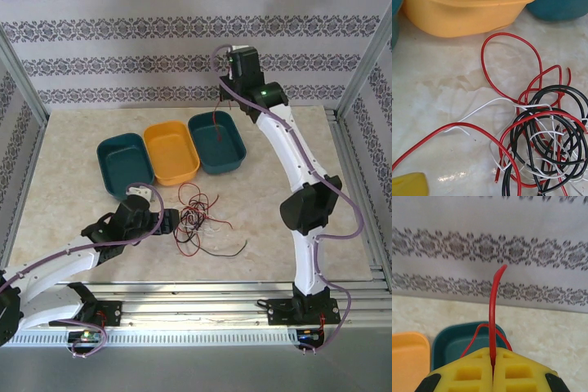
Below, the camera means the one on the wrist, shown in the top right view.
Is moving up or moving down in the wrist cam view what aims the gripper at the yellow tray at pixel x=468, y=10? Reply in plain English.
In the camera picture, the jaws need to travel toward the yellow tray at pixel x=468, y=10 by going up.
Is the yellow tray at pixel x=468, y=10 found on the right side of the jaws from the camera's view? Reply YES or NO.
NO
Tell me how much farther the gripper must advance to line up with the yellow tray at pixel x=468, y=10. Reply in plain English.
For the fingertips to be even with the yellow tray at pixel x=468, y=10, the arm must advance 135mm.
